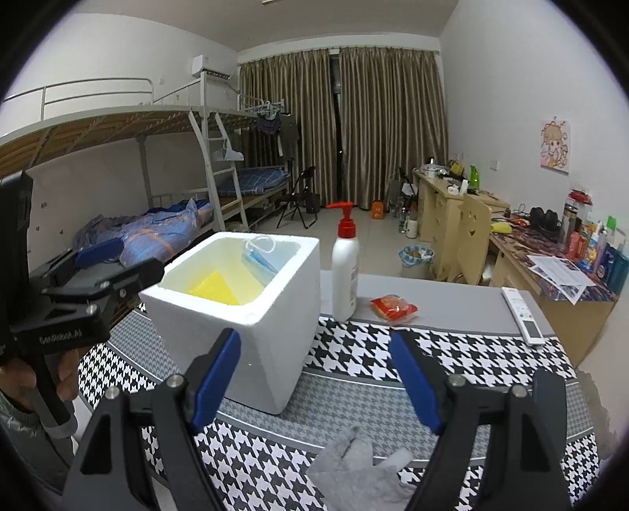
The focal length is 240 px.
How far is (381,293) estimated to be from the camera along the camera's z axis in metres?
0.484

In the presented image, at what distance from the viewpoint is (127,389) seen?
258 millimetres

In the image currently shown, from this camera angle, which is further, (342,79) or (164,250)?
(342,79)

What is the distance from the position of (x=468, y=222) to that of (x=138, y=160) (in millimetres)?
2977

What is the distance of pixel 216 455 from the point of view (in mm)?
200

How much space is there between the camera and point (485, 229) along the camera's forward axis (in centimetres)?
83.8

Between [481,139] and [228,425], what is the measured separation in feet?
9.117

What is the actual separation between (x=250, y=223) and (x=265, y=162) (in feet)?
4.668

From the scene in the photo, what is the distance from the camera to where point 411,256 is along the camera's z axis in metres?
1.659

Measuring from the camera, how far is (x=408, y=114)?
287.9cm

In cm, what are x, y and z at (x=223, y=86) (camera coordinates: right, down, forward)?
(-148.9, -295.1, 287.6)

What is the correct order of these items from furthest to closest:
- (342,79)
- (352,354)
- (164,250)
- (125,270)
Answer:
(342,79)
(164,250)
(352,354)
(125,270)

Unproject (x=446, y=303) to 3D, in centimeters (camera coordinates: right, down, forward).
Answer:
(26.7, 7.1, 43.6)

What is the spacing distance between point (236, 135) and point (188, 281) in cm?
413.6

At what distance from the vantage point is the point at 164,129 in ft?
6.261

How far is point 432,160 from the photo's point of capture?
9.379 ft

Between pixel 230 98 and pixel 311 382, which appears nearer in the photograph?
pixel 311 382
